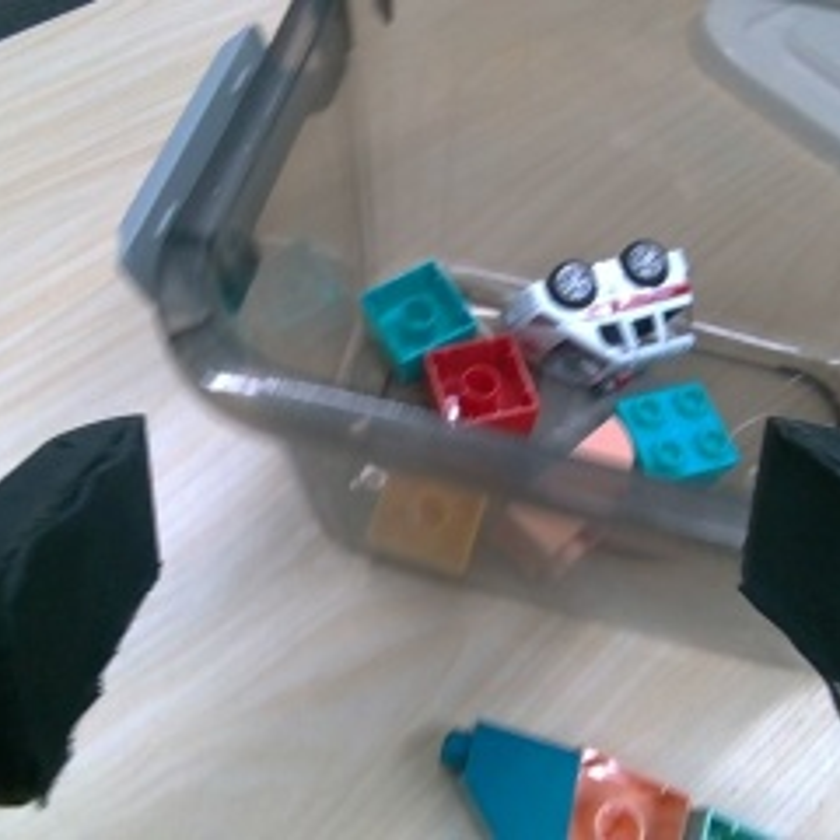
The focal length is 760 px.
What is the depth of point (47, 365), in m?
0.291
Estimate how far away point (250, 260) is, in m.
0.177
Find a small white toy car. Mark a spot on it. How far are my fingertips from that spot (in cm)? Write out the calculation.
Where the fingertips would meet: at (449, 470), depth ≈ 11.4 cm
Small white toy car: at (600, 320), depth ≈ 25.3 cm
Forward = object depth − fingertip depth = 25.3 − 11.4 = 13.9 cm
Right of the fingertips ≈ 6.2 cm
Down from the fingertips ≈ -4.1 cm
Straight-line distance = √(forward² + right² + down²) = √(13.9² + 6.2² + (-4.1)²) = 15.8 cm
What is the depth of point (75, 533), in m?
0.075
